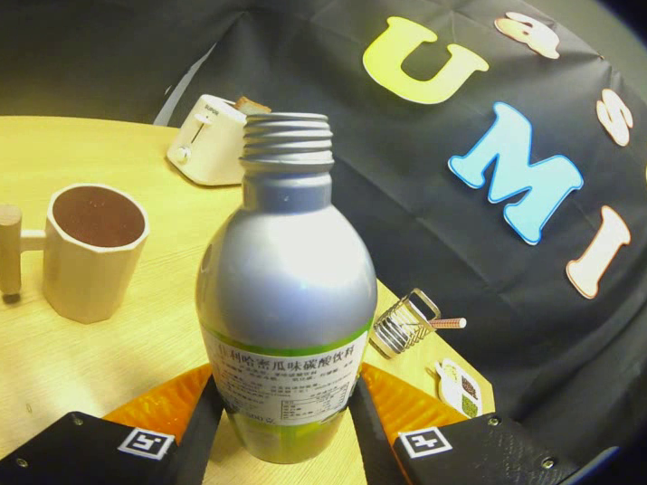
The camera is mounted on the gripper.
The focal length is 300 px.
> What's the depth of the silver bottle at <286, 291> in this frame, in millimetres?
76 mm
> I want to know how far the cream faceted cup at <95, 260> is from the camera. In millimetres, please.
148 mm
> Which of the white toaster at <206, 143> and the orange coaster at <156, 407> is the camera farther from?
The white toaster
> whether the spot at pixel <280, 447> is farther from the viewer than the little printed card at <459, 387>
No
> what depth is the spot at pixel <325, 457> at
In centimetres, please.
19.2 cm
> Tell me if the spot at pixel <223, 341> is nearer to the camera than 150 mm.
Yes
